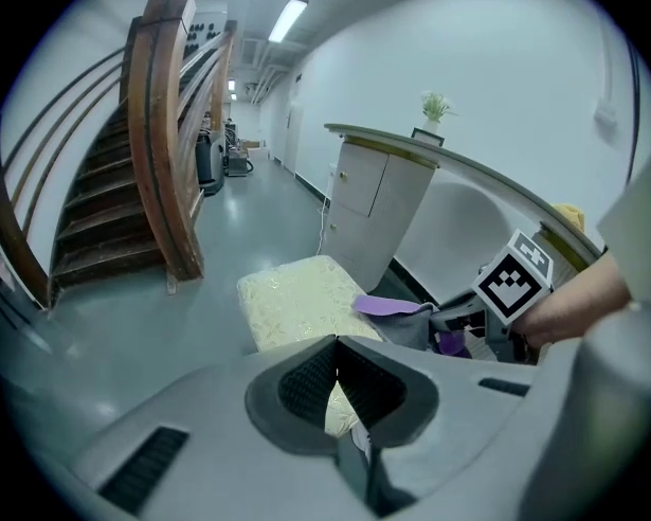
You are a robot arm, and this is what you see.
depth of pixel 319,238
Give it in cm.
127.6cm
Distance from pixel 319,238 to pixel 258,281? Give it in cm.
97.5cm
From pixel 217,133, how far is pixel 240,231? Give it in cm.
135.5cm
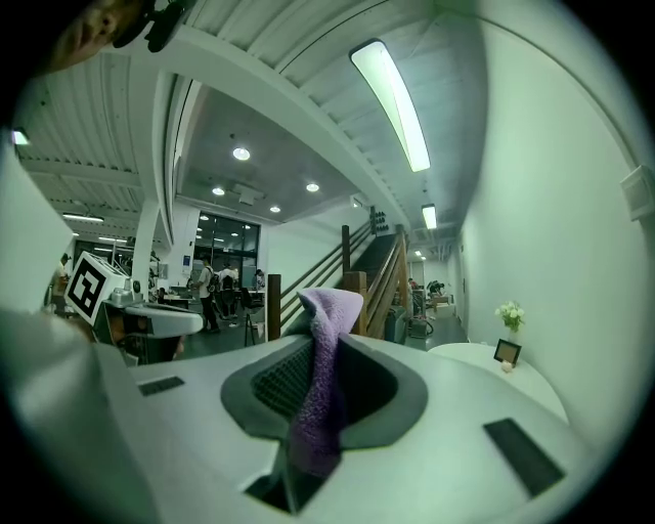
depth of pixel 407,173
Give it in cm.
178.7cm
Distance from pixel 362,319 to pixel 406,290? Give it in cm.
201.6cm
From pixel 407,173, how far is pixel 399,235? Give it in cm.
145.0cm
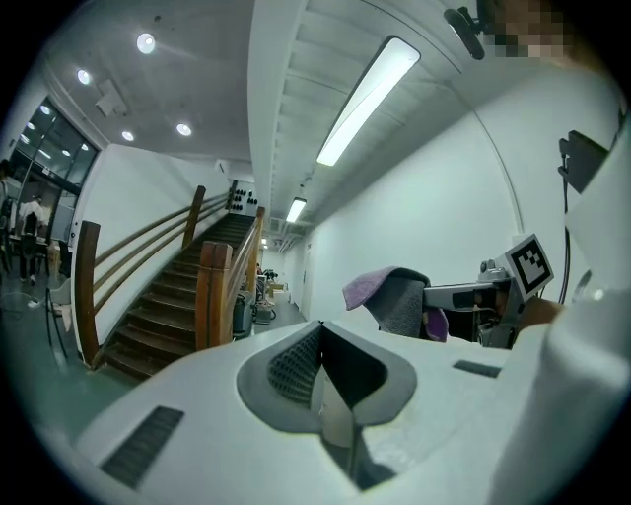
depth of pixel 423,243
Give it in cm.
89.1cm
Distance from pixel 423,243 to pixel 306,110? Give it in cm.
151.4cm
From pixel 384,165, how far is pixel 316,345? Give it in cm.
170.9cm
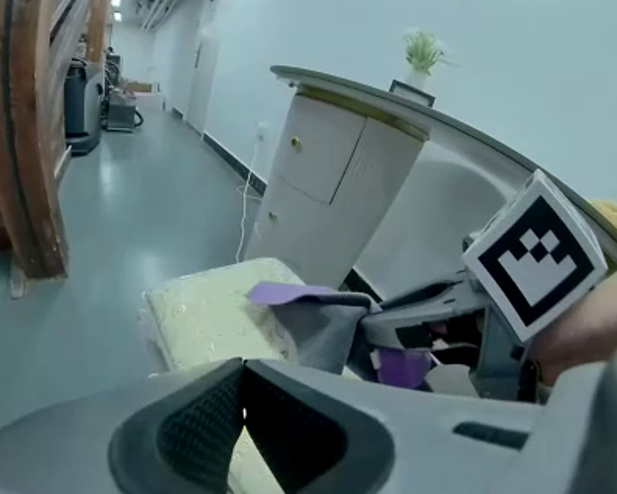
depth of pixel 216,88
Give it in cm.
208.4cm
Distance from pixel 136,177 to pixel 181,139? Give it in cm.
121.2cm
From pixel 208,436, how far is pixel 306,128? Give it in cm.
61.7cm
